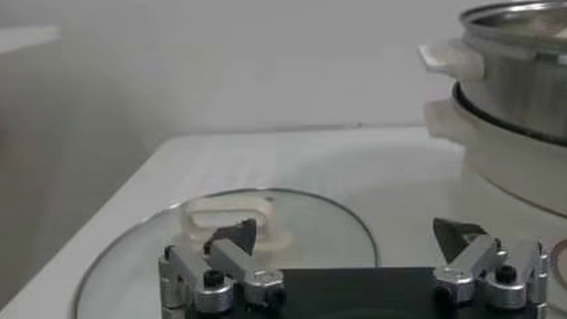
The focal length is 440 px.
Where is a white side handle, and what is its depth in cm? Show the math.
Location: (448, 58)
Edges: (421, 60), (483, 60)
Size in the image = 483 - 421 = 62 px
Real size ≈ 4.9 cm
Distance = focal length · real size / size in the image = 440 · 4.9 / 62 = 34.8 cm
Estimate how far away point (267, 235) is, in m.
0.41
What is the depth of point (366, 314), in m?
0.15
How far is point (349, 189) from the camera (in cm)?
56.1
